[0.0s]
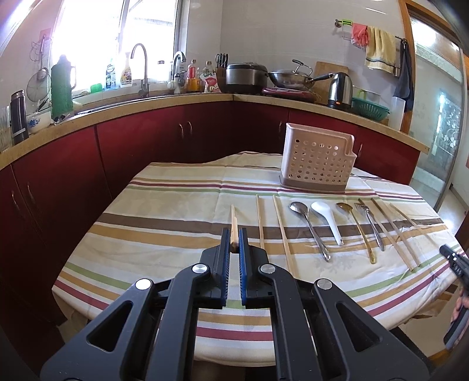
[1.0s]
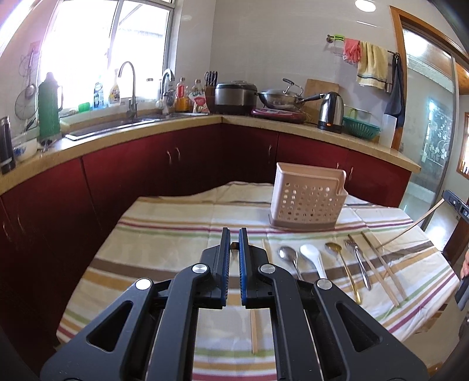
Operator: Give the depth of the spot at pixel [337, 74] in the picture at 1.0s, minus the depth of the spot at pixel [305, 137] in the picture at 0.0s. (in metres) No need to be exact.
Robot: 0.63
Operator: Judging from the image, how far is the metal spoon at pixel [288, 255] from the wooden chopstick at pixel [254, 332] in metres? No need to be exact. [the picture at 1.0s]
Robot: 0.17
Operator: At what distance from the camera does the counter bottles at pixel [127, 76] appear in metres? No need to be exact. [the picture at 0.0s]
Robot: 0.90
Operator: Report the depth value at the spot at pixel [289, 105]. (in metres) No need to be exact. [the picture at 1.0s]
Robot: 0.99
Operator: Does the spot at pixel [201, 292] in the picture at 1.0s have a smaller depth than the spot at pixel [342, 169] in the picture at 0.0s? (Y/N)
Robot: Y
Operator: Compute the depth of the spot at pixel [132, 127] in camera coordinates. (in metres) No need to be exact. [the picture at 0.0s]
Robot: 0.56
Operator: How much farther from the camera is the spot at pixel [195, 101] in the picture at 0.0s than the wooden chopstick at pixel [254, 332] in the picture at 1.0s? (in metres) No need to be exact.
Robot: 0.56
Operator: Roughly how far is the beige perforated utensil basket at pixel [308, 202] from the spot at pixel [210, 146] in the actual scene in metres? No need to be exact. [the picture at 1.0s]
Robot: 0.73
